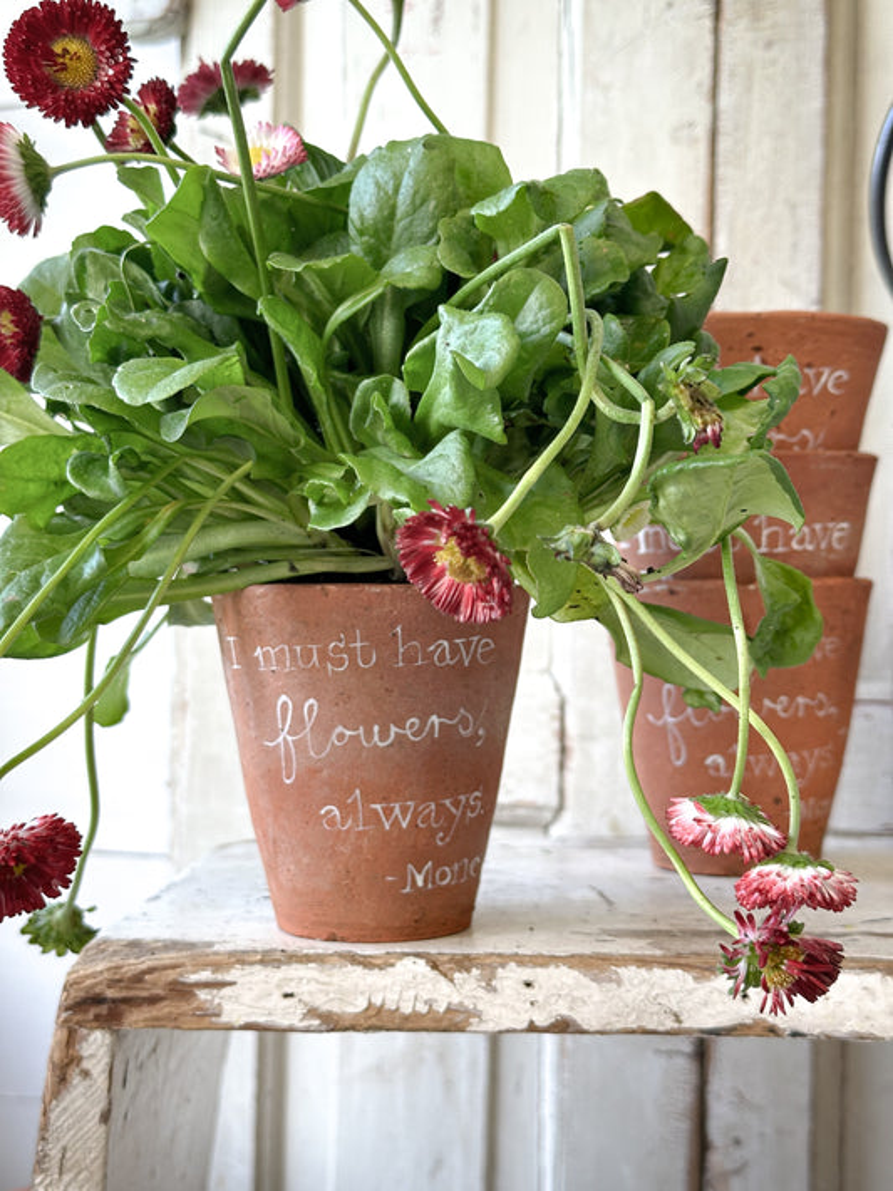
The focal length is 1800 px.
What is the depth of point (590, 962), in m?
0.558
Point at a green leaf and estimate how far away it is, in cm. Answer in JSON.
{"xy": [650, 649], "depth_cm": 60.3}
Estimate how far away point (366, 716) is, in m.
0.573
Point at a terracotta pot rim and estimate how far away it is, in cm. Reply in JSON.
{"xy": [801, 315], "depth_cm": 70.7}
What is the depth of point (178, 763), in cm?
92.0
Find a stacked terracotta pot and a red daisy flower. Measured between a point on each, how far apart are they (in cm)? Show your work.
Stacked terracotta pot: pixel (810, 548), depth: about 71.5 cm
Red daisy flower: pixel (456, 563), depth: about 45.0 cm
Difference in the image plane: about 14.3 cm
Depth difference = 71.5 - 45.0 = 26.5 cm
Straight-line distance = sqrt(difference in the image plane^2 + depth difference^2) = sqrt(14.3^2 + 26.5^2) = 30.1 cm
